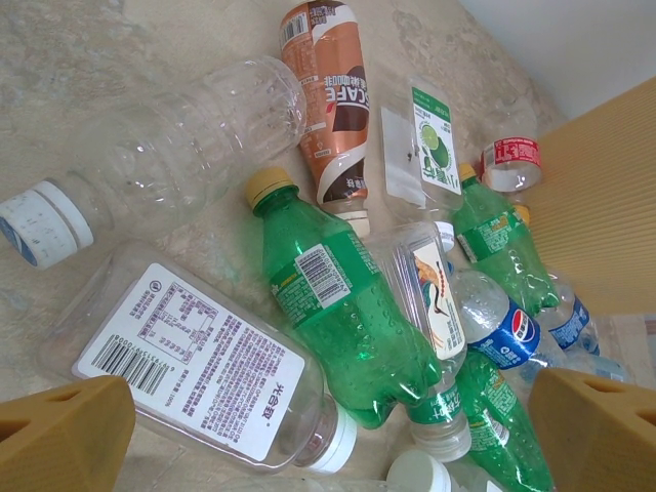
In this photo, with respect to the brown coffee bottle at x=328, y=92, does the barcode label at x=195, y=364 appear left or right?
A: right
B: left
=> B
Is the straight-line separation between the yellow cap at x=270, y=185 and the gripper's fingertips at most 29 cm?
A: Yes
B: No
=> A
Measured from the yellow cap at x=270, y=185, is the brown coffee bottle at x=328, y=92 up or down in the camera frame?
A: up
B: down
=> A
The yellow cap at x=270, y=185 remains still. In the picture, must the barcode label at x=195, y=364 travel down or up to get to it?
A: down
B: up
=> B
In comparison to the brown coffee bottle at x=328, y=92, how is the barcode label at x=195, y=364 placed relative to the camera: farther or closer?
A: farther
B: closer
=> B
